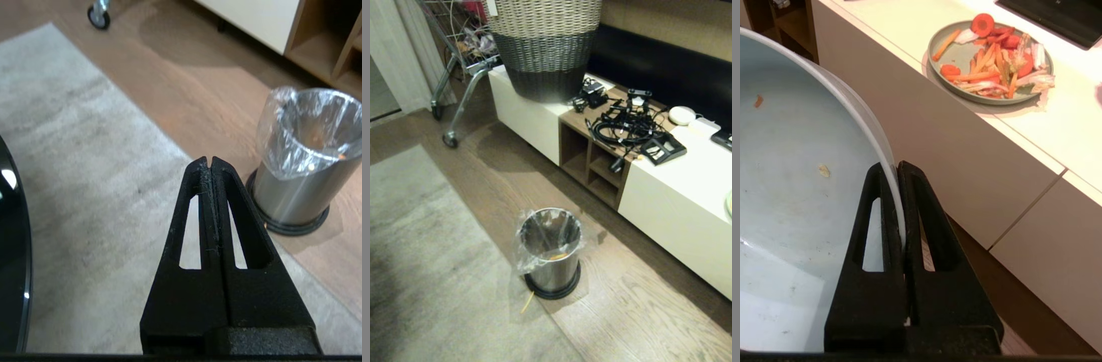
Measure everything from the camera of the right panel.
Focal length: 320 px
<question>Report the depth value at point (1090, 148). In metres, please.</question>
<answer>0.499</answer>
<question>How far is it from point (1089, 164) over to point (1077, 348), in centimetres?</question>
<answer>49.7</answer>
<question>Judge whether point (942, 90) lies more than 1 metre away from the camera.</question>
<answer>No</answer>
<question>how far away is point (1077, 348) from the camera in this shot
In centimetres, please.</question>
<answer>76.8</answer>
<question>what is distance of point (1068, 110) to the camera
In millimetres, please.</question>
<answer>536</answer>
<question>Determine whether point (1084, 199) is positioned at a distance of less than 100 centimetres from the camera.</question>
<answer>Yes</answer>
